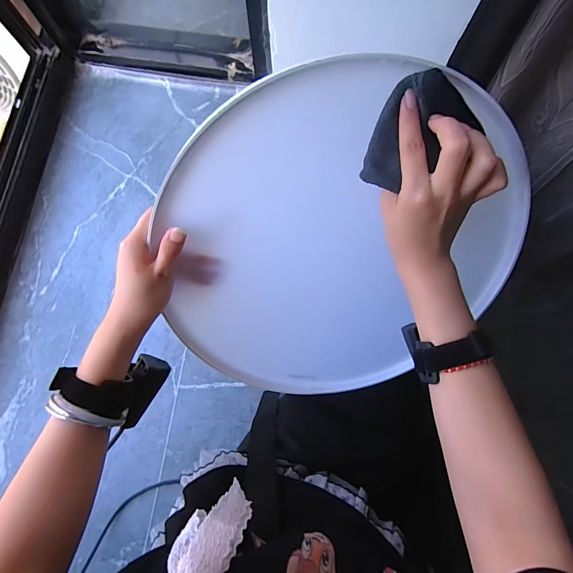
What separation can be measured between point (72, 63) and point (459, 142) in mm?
716

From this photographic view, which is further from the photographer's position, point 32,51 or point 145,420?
point 32,51

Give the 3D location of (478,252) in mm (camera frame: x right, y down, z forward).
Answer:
(212, -37, 385)

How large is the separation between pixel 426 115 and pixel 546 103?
668mm

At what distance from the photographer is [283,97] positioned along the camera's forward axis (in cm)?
26.3

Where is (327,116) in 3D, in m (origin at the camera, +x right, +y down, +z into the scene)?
(0.033, -0.137, 0.282)

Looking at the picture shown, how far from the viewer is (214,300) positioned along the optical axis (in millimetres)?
376

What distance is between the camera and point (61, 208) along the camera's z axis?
61.7cm

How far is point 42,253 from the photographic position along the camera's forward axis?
60.6 centimetres

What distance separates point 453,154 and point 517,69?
1.674ft

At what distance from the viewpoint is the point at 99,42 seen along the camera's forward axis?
0.64 meters

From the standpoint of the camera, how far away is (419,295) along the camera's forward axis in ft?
1.01

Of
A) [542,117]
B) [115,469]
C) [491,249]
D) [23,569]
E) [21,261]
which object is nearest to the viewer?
[23,569]

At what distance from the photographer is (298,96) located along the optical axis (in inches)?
10.42

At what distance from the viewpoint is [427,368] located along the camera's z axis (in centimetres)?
29.9

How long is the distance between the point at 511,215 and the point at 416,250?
5.23 inches

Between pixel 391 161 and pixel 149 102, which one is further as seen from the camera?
pixel 149 102

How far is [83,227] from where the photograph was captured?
24.11 inches

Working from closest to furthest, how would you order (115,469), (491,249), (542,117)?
1. (491,249)
2. (115,469)
3. (542,117)

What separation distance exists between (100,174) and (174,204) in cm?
43.5

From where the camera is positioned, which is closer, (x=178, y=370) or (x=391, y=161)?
(x=391, y=161)

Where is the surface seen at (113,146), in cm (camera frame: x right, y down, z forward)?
(-31.8, -25.8, 64.2)

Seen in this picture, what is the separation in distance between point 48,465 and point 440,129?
15.75 inches
